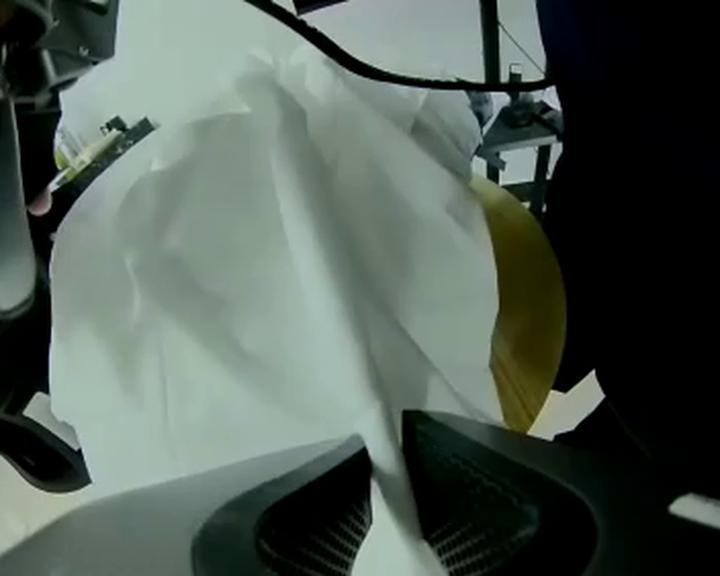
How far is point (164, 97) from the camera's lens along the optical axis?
1036mm

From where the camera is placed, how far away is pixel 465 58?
2.974 feet

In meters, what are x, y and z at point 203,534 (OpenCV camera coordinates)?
(-0.031, 0.048, 0.048)

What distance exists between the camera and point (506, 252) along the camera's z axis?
13.14 inches

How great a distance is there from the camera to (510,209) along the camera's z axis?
14.74 inches

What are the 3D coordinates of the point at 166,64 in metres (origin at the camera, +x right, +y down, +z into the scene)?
(-0.772, -0.855, 0.934)

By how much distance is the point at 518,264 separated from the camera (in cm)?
31.9

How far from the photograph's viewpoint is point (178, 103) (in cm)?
106.3

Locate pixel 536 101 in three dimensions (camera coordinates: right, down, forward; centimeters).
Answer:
(49.8, -53.2, 70.6)

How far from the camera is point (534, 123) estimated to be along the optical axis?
681mm

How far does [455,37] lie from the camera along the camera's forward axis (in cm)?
85.6

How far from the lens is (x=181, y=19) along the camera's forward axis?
0.809 meters
